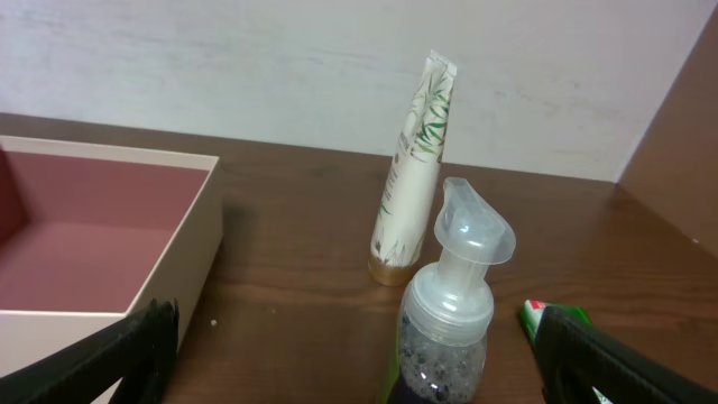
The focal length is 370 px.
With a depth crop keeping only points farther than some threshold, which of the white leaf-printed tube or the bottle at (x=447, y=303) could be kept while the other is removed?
the white leaf-printed tube
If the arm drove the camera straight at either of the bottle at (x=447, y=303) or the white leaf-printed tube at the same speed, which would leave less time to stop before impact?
the bottle
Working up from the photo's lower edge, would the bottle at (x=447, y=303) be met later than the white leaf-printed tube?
no
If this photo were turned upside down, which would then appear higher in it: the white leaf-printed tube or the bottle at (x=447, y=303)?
the bottle
